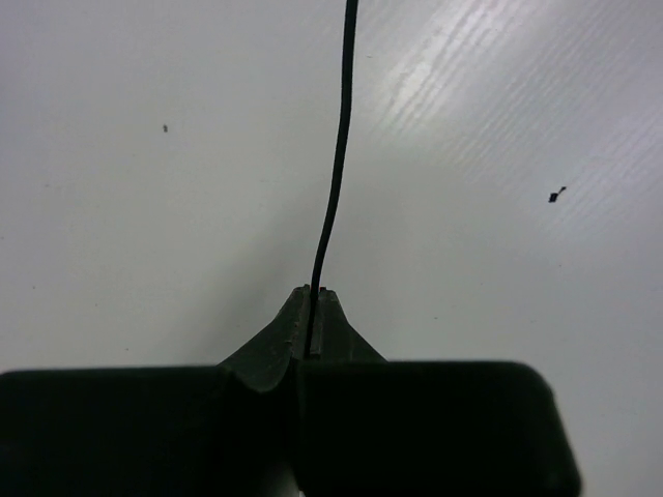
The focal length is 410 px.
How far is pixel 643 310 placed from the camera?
0.622ft

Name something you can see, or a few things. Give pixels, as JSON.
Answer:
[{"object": "cable", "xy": [337, 176]}]

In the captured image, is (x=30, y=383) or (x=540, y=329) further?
(x=540, y=329)

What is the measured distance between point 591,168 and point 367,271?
110 mm

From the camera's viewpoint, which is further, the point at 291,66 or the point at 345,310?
the point at 345,310

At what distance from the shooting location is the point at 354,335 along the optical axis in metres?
0.10

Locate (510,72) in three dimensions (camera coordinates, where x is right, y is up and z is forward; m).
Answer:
(0.075, 0.076, 0.173)

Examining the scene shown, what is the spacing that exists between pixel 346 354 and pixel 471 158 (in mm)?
129

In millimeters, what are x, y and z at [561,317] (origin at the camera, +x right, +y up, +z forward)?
(109, -33, 194)

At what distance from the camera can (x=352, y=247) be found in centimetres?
19.5

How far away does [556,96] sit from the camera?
17.3 centimetres

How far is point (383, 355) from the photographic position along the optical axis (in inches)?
8.10

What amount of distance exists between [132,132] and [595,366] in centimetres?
25.2

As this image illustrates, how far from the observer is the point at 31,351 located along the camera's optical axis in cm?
22.2

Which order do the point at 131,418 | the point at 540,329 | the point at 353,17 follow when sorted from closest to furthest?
1. the point at 131,418
2. the point at 353,17
3. the point at 540,329

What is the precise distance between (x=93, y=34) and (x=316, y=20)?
4.06 inches

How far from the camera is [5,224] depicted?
0.21 m

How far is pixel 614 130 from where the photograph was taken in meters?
0.17
